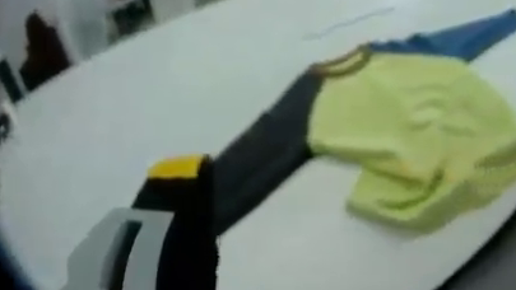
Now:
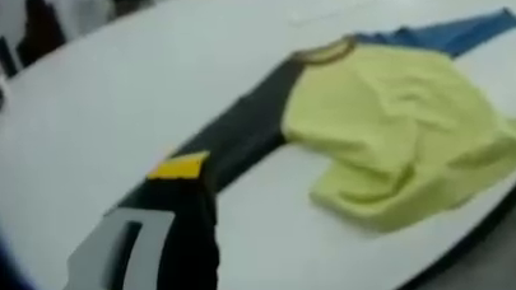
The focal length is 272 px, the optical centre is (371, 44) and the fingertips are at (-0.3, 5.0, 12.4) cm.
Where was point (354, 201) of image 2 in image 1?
[389, 207]
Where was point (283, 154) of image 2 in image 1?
[312, 168]
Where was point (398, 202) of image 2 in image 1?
[431, 205]
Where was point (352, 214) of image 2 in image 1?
[388, 220]
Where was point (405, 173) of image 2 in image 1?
[435, 177]
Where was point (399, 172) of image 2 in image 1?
[429, 176]
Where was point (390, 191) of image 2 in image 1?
[423, 195]
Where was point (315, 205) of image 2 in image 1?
[349, 214]
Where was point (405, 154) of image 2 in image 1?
[433, 159]
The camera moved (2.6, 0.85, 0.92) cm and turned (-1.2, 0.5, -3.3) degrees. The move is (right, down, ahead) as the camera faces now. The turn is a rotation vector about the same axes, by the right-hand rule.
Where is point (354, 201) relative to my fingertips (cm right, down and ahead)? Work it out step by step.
Match in image 1: (389, 207)
Lens distortion: too large to triangulate
Depth by eye ≈ 25.7 cm
Right of the camera ≈ -1.9 cm
Down from the camera ≈ 16.9 cm
From the fingertips = (right, down, depth) − fingertips = (-1.9, 16.9, 25.7) − (-0.3, 5.0, 12.4) = (-1.6, 11.9, 13.3) cm
Between the fingers? no
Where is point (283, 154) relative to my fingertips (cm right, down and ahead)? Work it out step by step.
Match in image 1: (312, 168)
Lens distortion: too large to triangulate
Depth by eye ≈ 32.5 cm
Right of the camera ≈ -11.7 cm
Down from the camera ≈ 14.6 cm
From the fingertips = (right, down, depth) − fingertips = (-11.7, 14.6, 32.5) − (-0.3, 5.0, 12.4) = (-11.4, 9.6, 20.1) cm
Between the fingers? no
